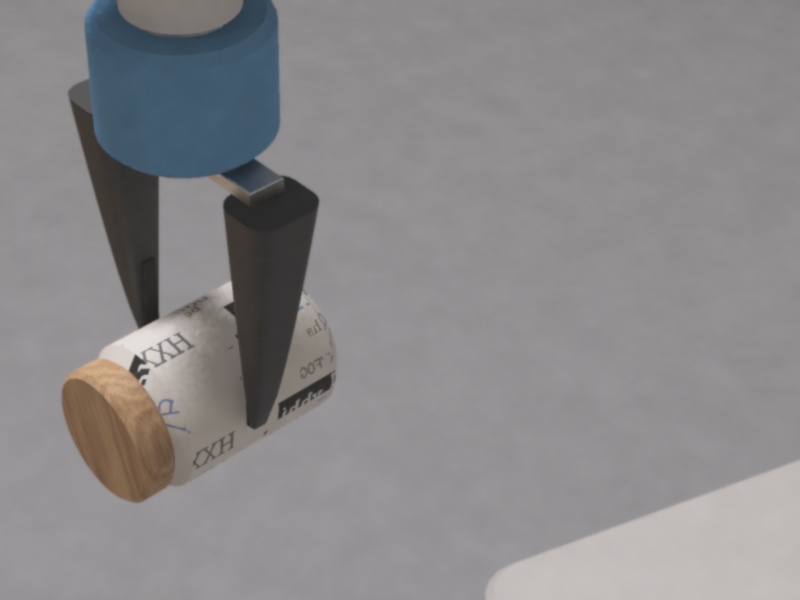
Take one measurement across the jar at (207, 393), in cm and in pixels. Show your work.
Physical size ≈ 6.0 cm
Opposite edges: (162, 317), (240, 450)
Apparent size = √((240 - 162)² + (450 - 317)²) = 154 px
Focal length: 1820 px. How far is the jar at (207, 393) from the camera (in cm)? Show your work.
Depth = focal length × physical size / apparent size = 1820 × 6.0 / 154 = 70.9 cm
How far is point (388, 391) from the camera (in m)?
2.27
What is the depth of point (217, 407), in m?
0.69
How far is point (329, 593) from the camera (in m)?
2.00
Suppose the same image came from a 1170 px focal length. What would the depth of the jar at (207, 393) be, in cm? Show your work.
Depth = focal length × physical size / apparent size = 1170 × 6.0 / 154 = 45.6 cm
